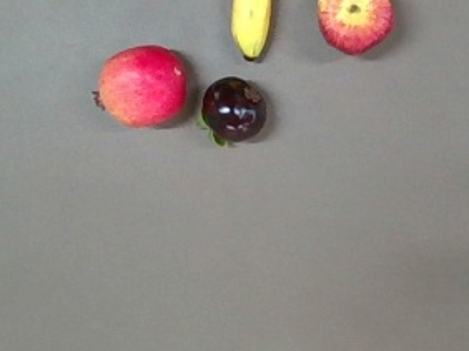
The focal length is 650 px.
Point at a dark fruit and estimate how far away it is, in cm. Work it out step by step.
Location: (232, 103)
Endpoints: (202, 109), (265, 109)
Apparent size = 265 − 202 = 63 px
True size ≈ 5.8 cm
Depth = focal length × true size / apparent size = 650 × 5.8 / 63 = 59.8 cm
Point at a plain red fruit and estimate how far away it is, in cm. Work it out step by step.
Location: (143, 84)
Endpoints: (98, 86), (187, 86)
Apparent size = 187 − 98 = 89 px
True size ≈ 7.8 cm
Depth = focal length × true size / apparent size = 650 × 7.8 / 89 = 57.0 cm
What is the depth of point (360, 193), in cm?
64.2
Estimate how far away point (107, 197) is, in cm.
65.9
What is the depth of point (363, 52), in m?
0.623
